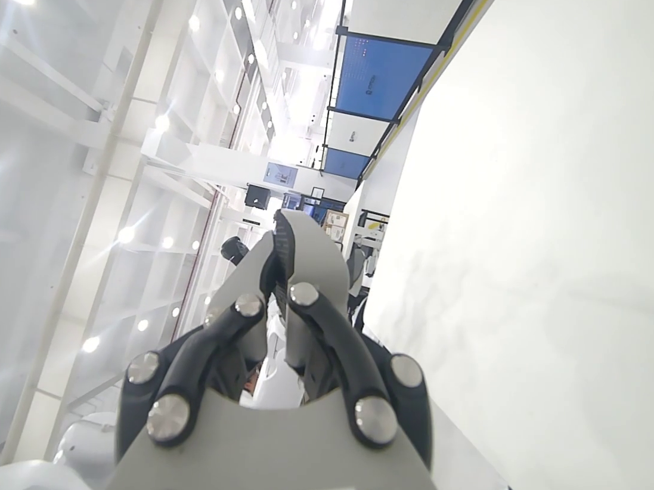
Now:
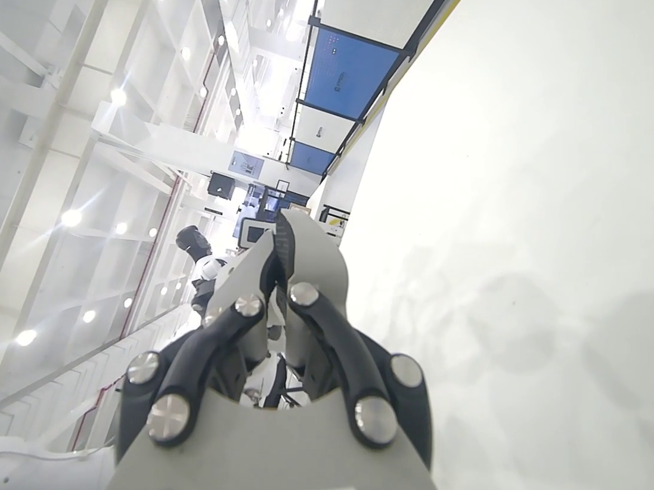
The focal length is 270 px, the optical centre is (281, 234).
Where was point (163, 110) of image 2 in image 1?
[201, 130]
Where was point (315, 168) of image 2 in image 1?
[349, 173]
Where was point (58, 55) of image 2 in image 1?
[111, 92]
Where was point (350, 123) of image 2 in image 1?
[385, 125]
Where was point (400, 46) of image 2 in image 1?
[434, 42]
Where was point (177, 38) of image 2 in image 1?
[211, 62]
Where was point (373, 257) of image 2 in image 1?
[414, 257]
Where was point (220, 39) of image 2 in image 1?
[250, 57]
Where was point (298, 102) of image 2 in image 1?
[329, 109]
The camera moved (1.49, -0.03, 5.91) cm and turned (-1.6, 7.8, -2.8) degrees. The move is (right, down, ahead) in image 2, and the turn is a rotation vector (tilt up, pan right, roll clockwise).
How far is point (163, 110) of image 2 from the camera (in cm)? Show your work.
Same point in image 1: (201, 130)
Lens distortion: small
Corrected for the turn = (201, 130) rotated by (1.6, -7.8, 2.8) degrees = (164, 111)
Parallax in x = 164 - 163 = 1 px, too small to triangulate
Depth by eye ≈ 721.2 cm
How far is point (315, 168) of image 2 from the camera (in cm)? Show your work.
Same point in image 1: (349, 173)
Lens distortion: small
Corrected for the turn = (349, 173) rotated by (1.6, -7.8, 2.8) degrees = (314, 169)
Parallax in x = 314 - 315 = -1 px, too small to triangulate
Depth by eye ≈ 606.2 cm
